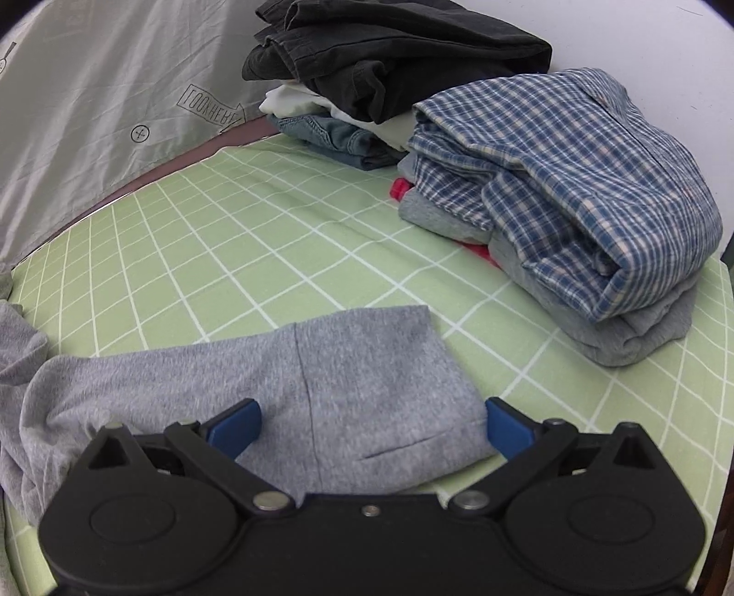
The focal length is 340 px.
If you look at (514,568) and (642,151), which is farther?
(642,151)

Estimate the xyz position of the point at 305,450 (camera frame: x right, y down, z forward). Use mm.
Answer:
(-28, 53, 129)

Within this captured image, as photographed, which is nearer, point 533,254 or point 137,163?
point 533,254

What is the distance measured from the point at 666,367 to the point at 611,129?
0.163 meters

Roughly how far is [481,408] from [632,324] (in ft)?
0.337

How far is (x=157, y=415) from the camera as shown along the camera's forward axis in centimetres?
13.1

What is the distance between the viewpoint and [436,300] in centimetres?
20.5

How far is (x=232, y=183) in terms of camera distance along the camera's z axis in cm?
35.3

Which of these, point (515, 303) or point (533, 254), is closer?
point (533, 254)

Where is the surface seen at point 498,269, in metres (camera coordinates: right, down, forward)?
(0.088, -0.035, 0.229)

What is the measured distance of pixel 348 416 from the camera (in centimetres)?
14.5

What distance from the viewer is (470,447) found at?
124 millimetres

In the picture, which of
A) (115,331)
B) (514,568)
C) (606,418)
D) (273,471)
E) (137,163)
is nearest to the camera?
(514,568)

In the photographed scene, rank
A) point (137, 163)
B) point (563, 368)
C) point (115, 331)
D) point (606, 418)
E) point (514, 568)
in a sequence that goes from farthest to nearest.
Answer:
1. point (137, 163)
2. point (115, 331)
3. point (563, 368)
4. point (606, 418)
5. point (514, 568)

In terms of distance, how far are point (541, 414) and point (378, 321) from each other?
9.4 cm

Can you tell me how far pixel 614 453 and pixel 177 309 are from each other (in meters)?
0.242

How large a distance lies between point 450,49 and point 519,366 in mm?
276

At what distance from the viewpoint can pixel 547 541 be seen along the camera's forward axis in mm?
41

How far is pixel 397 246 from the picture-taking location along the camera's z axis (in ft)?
0.811

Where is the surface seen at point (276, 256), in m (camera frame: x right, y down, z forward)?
(-0.073, -0.045, 0.242)

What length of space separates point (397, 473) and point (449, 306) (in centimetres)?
11.1

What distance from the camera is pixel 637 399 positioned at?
0.149 metres

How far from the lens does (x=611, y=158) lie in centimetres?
16.1
